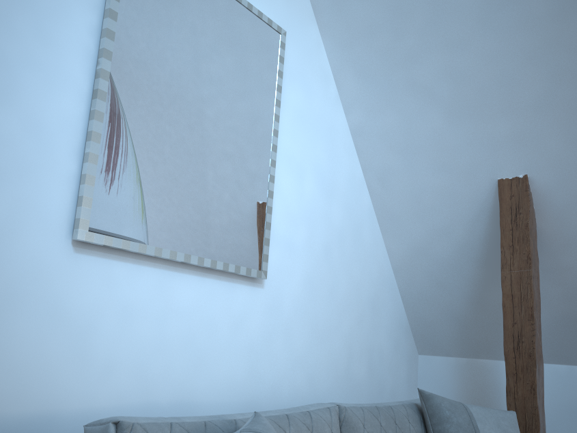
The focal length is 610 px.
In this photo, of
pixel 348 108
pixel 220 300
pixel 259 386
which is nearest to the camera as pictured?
pixel 220 300

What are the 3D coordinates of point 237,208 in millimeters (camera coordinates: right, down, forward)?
(-211, -32, 2534)

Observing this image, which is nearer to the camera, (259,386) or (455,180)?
(259,386)

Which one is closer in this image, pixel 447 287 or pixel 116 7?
pixel 116 7

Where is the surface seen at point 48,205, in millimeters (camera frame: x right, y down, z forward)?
(-733, -34, 1867)

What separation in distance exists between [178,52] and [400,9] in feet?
3.97

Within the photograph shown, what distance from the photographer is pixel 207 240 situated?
238cm

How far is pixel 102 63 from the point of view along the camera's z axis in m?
2.02

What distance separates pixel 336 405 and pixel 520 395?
4.48 ft

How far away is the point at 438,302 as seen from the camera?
145 inches

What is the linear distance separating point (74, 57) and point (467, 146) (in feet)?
6.48

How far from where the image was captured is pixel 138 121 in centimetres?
214

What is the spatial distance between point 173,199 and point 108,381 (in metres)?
0.67

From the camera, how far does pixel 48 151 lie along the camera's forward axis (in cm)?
188

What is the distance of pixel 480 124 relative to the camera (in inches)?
119

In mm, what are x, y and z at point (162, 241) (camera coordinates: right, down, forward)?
(-454, 90, 2184)

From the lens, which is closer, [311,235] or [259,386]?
[259,386]

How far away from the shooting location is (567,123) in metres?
2.81

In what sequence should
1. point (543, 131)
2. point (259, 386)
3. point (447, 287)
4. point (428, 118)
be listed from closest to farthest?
point (259, 386)
point (543, 131)
point (428, 118)
point (447, 287)

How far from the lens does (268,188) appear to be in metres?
2.71

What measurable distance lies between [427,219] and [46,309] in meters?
2.23

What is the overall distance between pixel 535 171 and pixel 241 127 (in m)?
1.49

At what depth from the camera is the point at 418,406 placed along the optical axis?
2.52 metres
